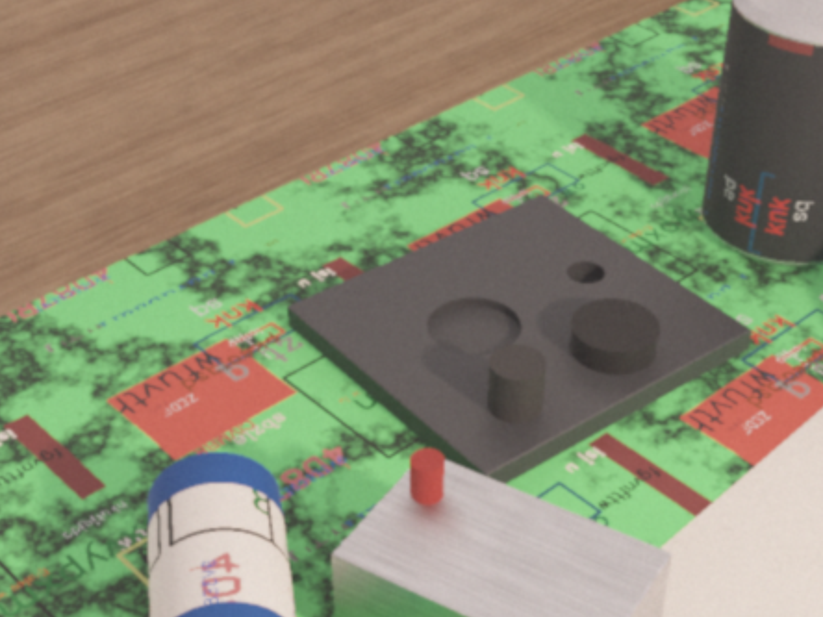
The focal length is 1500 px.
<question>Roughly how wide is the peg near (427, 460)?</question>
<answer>1.1 cm.</answer>
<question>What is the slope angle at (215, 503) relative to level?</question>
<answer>3°.</answer>
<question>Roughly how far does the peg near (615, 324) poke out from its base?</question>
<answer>1.1 cm.</answer>
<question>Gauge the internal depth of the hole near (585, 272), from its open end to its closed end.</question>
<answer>0.7 cm.</answer>
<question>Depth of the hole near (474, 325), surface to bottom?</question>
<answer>0.4 cm.</answer>
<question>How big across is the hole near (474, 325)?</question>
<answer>3.7 cm.</answer>
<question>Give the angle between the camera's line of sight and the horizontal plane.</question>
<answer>37°.</answer>
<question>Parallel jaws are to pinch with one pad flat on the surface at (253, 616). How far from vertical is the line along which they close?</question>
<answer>25°.</answer>
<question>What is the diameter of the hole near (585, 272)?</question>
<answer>1.6 cm.</answer>
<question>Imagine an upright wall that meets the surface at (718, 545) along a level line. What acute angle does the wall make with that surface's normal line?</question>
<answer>0°.</answer>
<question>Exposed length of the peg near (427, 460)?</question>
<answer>1.4 cm.</answer>
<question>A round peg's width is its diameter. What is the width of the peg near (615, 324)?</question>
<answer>3.4 cm.</answer>
